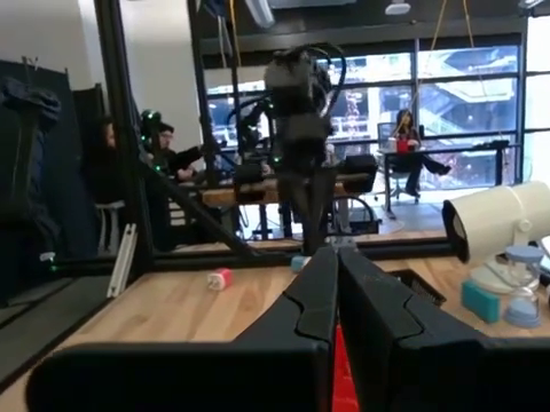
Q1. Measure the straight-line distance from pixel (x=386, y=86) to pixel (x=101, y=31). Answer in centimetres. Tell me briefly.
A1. It comes to 395 cm.

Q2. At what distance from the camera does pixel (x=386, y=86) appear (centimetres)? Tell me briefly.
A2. That's 417 cm.

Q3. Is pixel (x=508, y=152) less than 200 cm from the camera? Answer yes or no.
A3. No

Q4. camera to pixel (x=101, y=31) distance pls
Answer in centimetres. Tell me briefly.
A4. Pixel (x=101, y=31) sits about 71 cm away.

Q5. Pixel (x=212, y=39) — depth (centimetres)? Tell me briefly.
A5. Its depth is about 375 cm.

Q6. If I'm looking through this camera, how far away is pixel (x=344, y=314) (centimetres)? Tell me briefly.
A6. About 9 cm.

